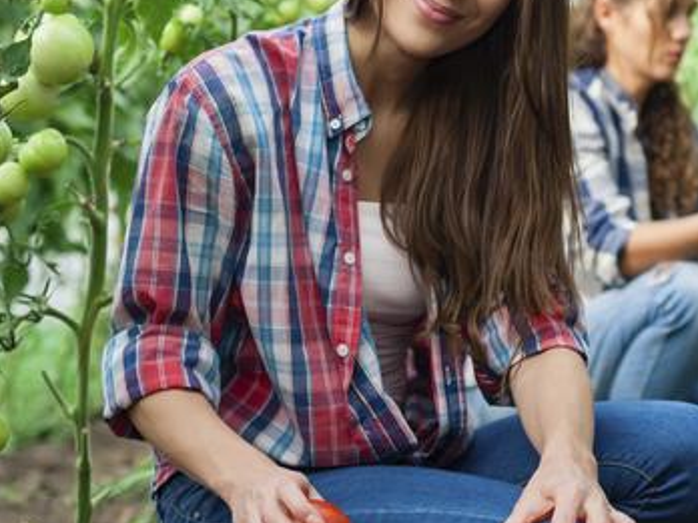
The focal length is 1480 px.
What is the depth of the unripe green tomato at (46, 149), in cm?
161.7
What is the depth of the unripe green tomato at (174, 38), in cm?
198.4
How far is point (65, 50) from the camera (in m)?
1.42
